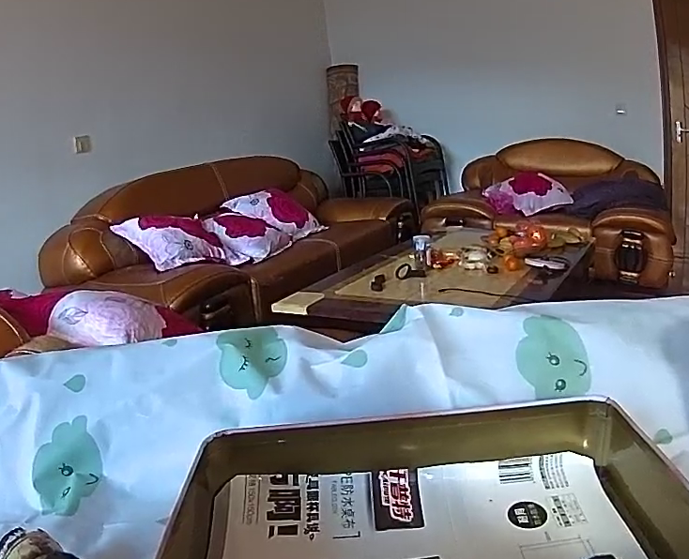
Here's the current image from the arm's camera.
So how far away from us is the spot at <171, 359> in this picture? 1.1 feet
Give me the depth of the spot at <140, 89>. 9.9 feet
Check if the spot at <5, 230> is closer to camera than the spot at <363, 98>. yes
Camera distance of the spot at <73, 325>? 4.2 feet
Calculate the distance from the spot at <5, 230> to the spot at <162, 279>. 3.0 feet
The spot at <171, 359> and the spot at <363, 98>: distance? 15.0 feet
